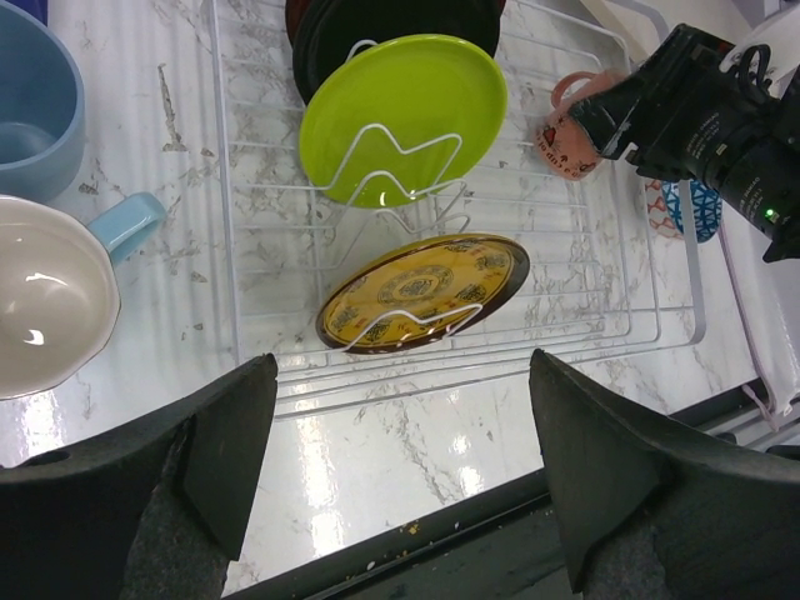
distance from fingertips to the round blue mug at (43, 111)?
=> 27.8 cm
In this wrist-cam shot, is the white mug at (40, 313) on the left or the right side of the fingers?
=> left
left/right distance from the fingertips to the glossy black plate at (334, 25)
=> 4.4 cm to the left
How far does the TCP still need to travel forward to reach the level of the glossy black plate at (334, 25)?
=> 24.9 cm
Give me the range from the camera to the white mug at (40, 313).
=> 26.3 cm
